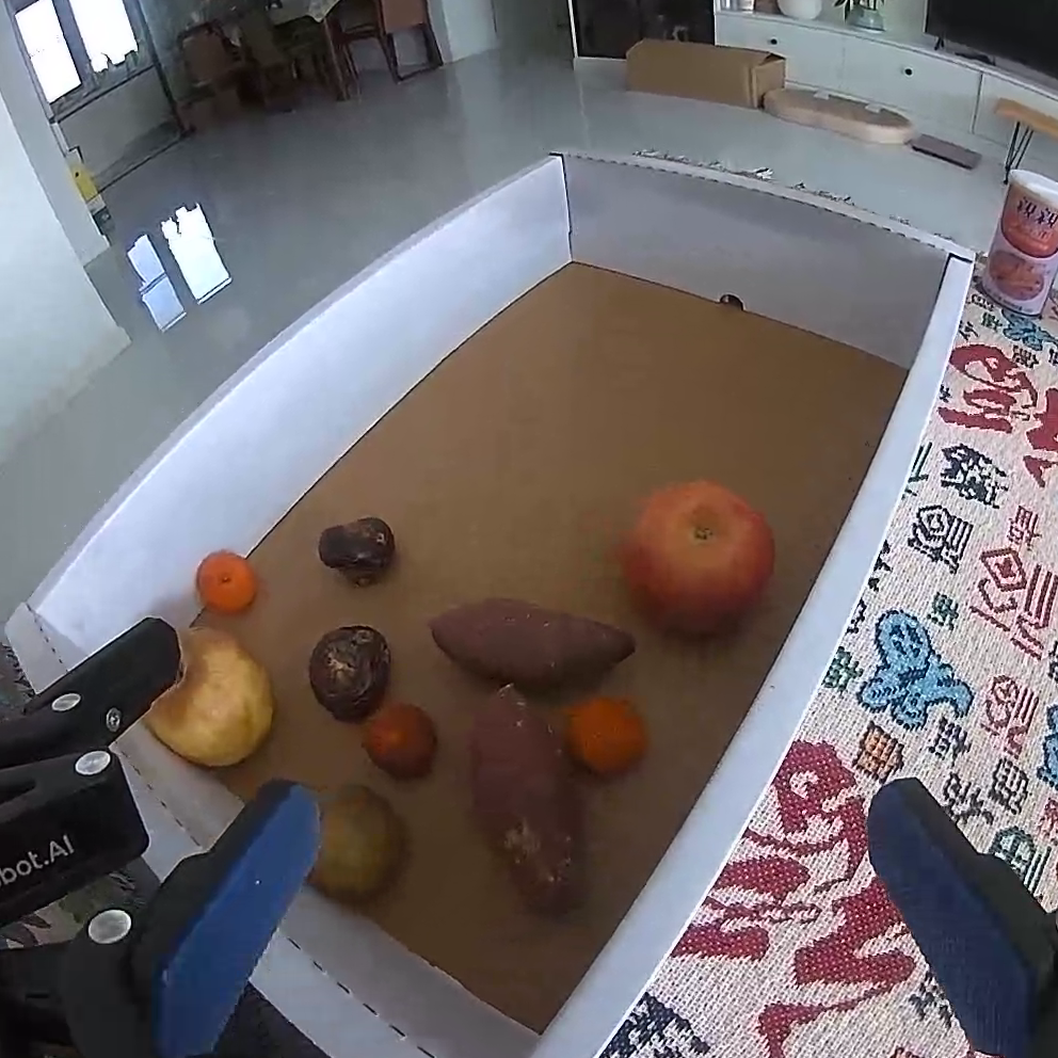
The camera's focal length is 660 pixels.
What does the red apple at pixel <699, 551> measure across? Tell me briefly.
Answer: Somewhere near 2.5in.
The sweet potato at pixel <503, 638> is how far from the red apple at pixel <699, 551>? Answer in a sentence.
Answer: My estimate is 3.6in.
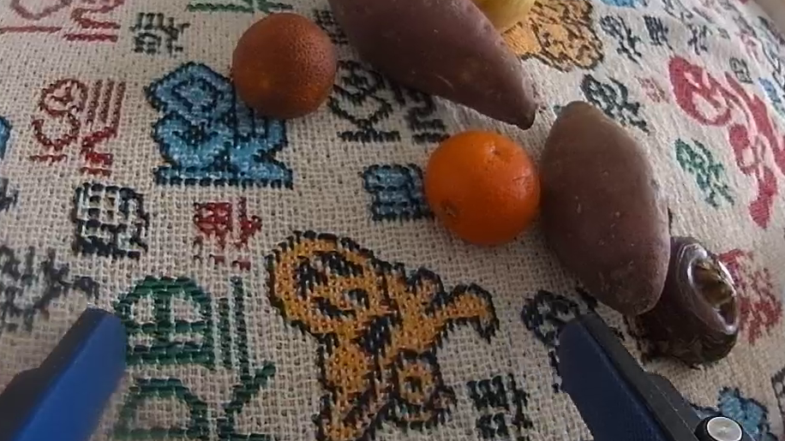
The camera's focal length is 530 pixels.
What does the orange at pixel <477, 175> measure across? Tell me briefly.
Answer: Somewhere near 1.3in.
